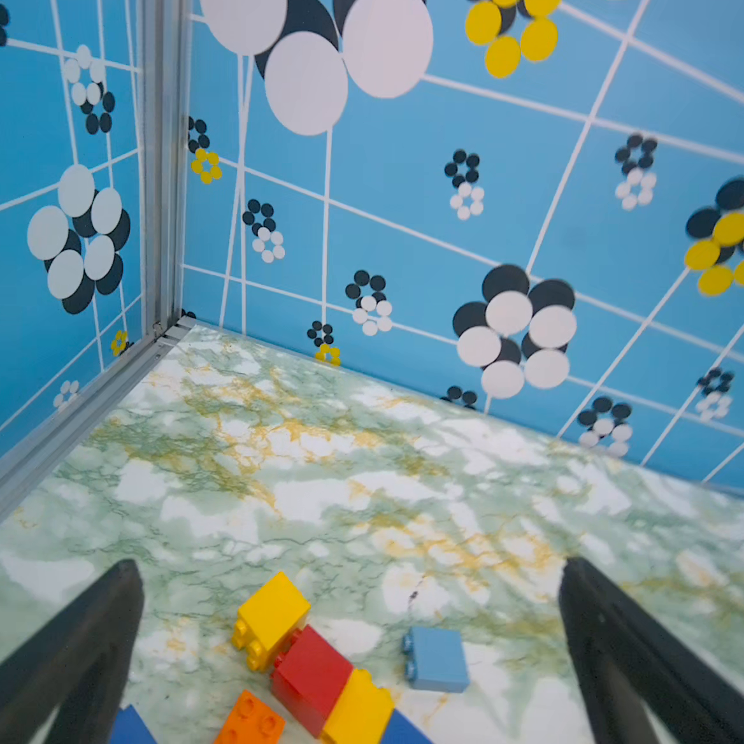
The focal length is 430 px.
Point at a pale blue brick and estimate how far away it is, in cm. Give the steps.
Location: (436, 658)
Endpoints: (404, 657), (465, 661)
Size in pixels = sqrt((465 - 404)^2 + (661 - 657)^2) = 61 px
Real size: about 4.3 cm
Distance = focal length * real size / size in pixels = 430 * 4.3 / 61 = 30.3 cm
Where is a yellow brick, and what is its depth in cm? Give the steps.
Location: (274, 615)
Endpoints: (247, 601), (289, 643)
Size in pixels = sqrt((289 - 247)^2 + (643 - 601)^2) = 59 px
Real size: about 3.8 cm
Distance = focal length * real size / size in pixels = 430 * 3.8 / 59 = 27.7 cm
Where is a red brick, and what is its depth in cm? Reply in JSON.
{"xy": [312, 667], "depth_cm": 26.6}
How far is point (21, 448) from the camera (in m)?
0.412
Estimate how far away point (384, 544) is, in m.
0.382
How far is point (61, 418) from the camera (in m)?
0.443
